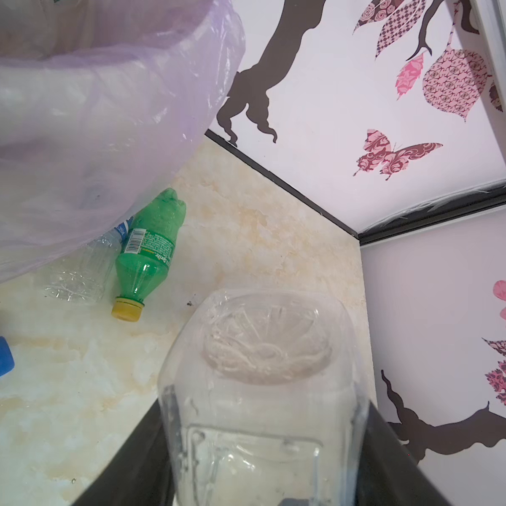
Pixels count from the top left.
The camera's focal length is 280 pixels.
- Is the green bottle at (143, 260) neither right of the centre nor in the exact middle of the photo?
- Yes
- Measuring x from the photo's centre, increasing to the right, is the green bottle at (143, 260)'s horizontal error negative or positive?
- Negative
